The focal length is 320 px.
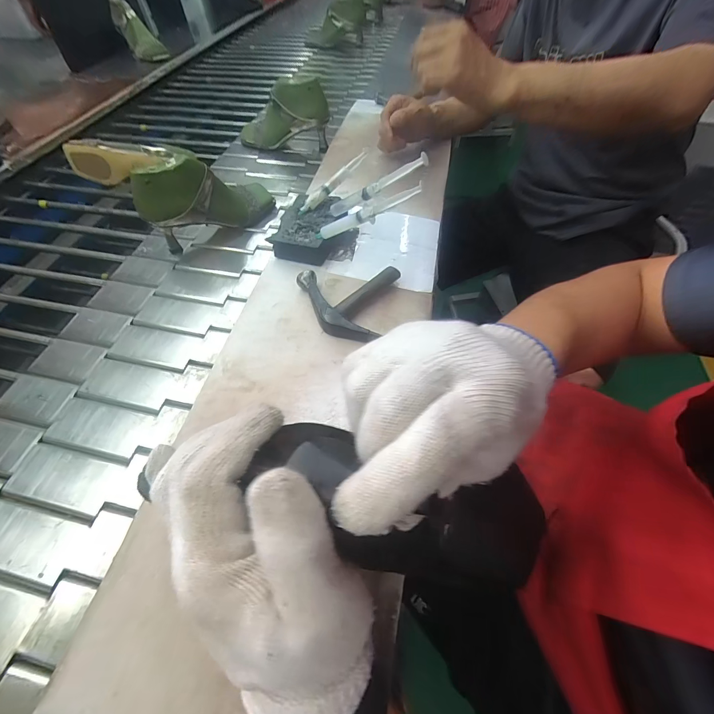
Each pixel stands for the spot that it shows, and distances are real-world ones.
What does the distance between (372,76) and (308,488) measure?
1454 millimetres

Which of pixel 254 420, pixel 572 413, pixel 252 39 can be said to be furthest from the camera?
pixel 252 39

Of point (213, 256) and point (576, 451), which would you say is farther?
point (213, 256)

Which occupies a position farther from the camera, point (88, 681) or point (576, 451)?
point (576, 451)

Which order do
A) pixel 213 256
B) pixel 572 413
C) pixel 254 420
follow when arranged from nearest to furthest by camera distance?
1. pixel 254 420
2. pixel 572 413
3. pixel 213 256

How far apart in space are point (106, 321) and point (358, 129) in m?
0.65

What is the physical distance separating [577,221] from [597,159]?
119 mm

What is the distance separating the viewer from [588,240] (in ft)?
2.38

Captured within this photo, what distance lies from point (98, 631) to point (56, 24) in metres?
2.22

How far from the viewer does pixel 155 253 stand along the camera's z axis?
0.60 metres

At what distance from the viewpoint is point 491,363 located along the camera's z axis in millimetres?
142

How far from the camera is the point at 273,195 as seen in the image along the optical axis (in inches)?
26.37

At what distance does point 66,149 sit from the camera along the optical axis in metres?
0.69

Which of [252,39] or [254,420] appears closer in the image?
[254,420]

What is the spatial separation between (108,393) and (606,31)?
3.221 feet

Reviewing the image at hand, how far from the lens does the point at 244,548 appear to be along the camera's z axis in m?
0.14

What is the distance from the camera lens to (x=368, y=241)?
1.692ft

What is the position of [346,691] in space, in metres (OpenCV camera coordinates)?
(-0.005, 0.155, 0.149)

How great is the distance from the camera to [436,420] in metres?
0.13

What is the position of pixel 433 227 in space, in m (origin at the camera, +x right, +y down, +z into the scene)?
(0.126, -0.214, 0.533)

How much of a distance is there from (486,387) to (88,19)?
1.92 metres

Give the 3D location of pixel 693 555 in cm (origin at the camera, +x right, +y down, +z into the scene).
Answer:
(18.5, 10.9, 17.7)

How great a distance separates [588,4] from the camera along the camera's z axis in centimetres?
57.3
